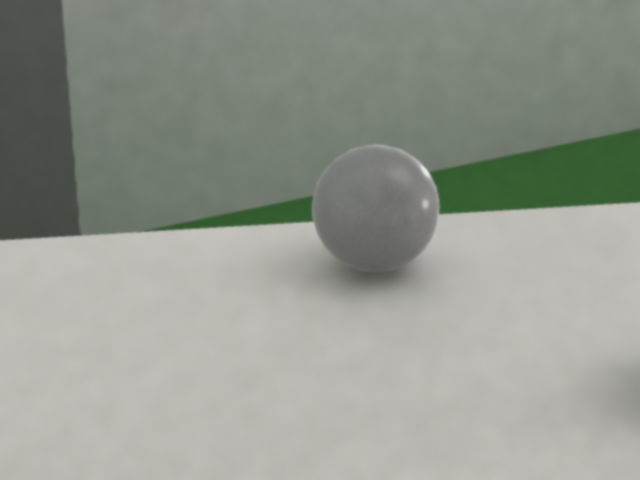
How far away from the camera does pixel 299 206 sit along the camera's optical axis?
4.370m

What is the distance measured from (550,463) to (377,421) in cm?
4.8

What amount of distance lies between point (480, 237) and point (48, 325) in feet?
0.521

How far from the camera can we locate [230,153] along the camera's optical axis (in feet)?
13.877

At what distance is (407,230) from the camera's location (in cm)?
40.0

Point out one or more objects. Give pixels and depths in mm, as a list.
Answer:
- ball (375, 208): 396 mm

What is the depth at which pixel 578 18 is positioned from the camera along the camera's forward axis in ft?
15.758

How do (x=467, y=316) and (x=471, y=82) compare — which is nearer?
(x=467, y=316)

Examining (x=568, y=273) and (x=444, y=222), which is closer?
(x=568, y=273)

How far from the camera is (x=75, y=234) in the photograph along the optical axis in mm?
3361

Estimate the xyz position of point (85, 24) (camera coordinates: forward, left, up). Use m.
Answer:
(3.809, 0.720, 0.662)

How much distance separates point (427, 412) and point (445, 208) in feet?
13.267

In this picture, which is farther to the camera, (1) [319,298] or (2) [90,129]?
(2) [90,129]

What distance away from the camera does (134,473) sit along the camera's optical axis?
0.312 m

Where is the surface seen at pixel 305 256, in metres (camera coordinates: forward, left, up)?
(0.433, 0.005, -0.006)

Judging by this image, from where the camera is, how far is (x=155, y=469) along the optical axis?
0.313 metres

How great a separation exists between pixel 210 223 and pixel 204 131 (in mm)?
316

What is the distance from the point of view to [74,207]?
332.9 cm
